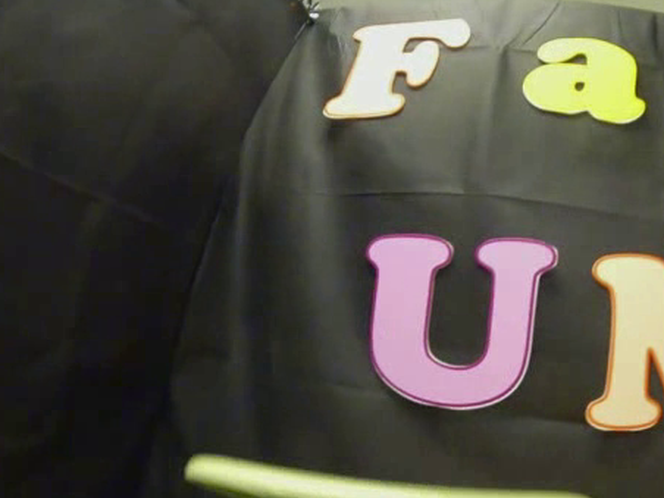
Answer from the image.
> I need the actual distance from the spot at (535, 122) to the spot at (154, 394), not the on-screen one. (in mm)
The straight-line distance between the spot at (535, 122) and the spot at (154, 394) is 860 mm.
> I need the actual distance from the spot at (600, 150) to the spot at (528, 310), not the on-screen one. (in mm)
The straight-line distance between the spot at (600, 150) and the spot at (528, 310) is 337 mm.
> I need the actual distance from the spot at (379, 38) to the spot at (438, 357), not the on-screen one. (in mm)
The straight-line distance between the spot at (379, 38) and the spot at (438, 357) is 763 mm.
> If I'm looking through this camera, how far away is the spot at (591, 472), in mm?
The spot at (591, 472) appears at a camera distance of 535 mm.
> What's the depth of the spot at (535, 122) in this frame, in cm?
The spot at (535, 122) lies at roughly 73.6 cm from the camera.
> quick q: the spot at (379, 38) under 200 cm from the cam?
yes
